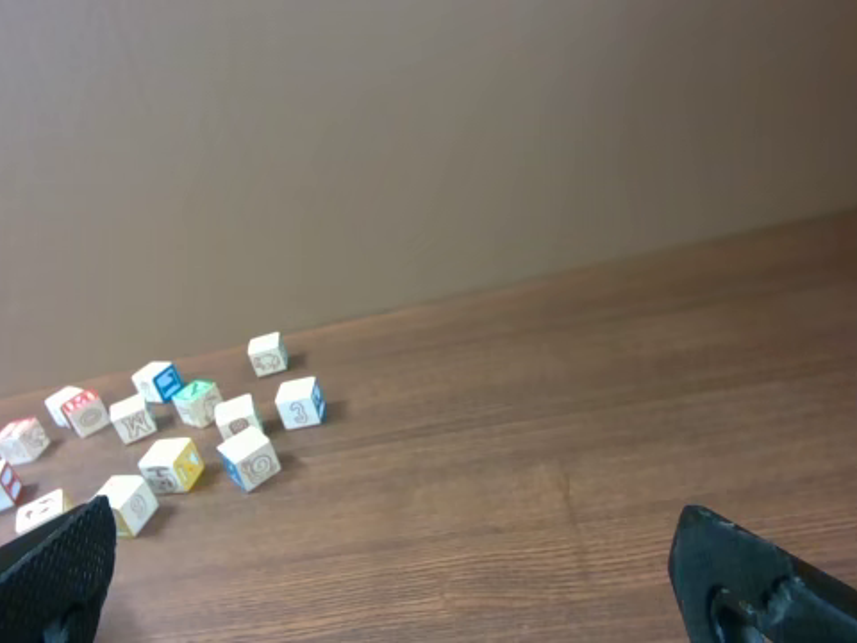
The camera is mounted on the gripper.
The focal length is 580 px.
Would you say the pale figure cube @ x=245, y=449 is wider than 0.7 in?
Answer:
Yes.
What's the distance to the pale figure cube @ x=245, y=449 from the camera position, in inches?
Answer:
The depth is 16.0 in.
